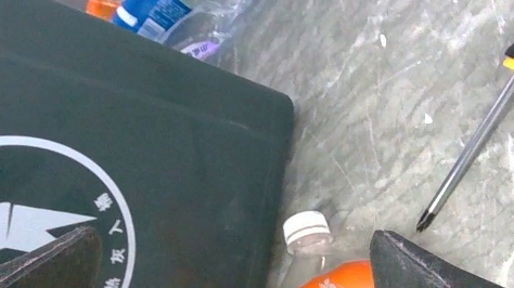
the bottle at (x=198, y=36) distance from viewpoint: 0.45 m
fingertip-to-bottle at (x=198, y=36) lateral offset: 0.05 m left
